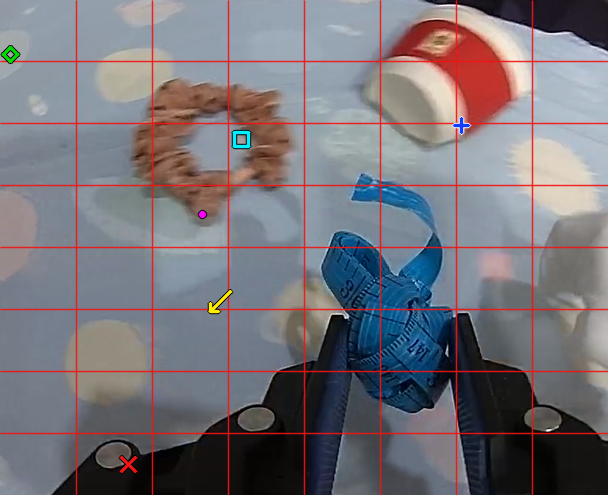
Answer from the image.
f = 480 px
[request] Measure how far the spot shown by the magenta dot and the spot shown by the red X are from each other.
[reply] About 13.4 cm.
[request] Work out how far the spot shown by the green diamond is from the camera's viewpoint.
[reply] About 24.1 cm.
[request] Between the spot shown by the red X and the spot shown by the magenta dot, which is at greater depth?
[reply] The spot shown by the magenta dot.
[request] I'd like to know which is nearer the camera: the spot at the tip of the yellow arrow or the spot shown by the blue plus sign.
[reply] The spot at the tip of the yellow arrow.
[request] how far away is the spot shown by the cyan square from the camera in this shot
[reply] About 22.8 cm.
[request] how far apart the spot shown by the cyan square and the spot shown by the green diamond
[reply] About 16.9 cm.
